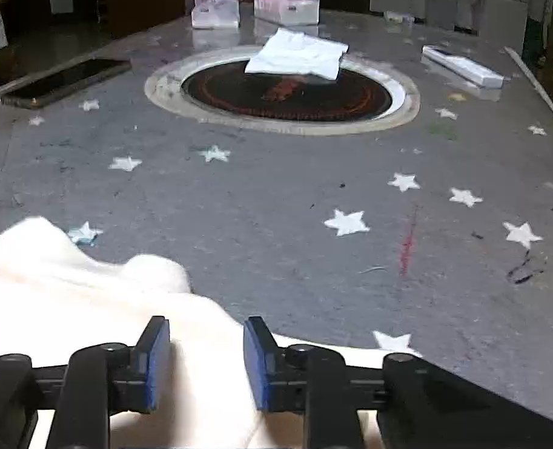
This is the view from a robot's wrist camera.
Prompt: How far does the spot at column 144, row 102 sit from the spot at column 547, row 168?
Options: 184 cm | 86 cm | 393 cm | 40 cm
Response: 40 cm

Prompt: Tell me the distance between the spot at column 268, row 192 and the spot at column 301, row 296.
Options: 19 cm | 14 cm | 7 cm | 10 cm
Response: 10 cm

Prompt: So how far away from us is the spot at column 416, row 27 in this picture?
Options: 90 cm | 168 cm | 314 cm | 48 cm
Response: 90 cm

Prompt: Depth-wise, the spot at column 94, row 354 or the spot at column 301, row 296: which comes first?
Options: the spot at column 301, row 296 | the spot at column 94, row 354
Response: the spot at column 94, row 354

Prompt: Range to the spot at column 144, row 102?
Options: 21 cm | 43 cm
Response: 43 cm

Prompt: Tell me the distance between the camera and the spot at column 547, row 168.
Options: 37 cm | 55 cm | 123 cm | 82 cm
Response: 37 cm

Prompt: distance from camera to the spot at column 268, row 192?
Options: 6 cm | 30 cm | 14 cm
Response: 30 cm

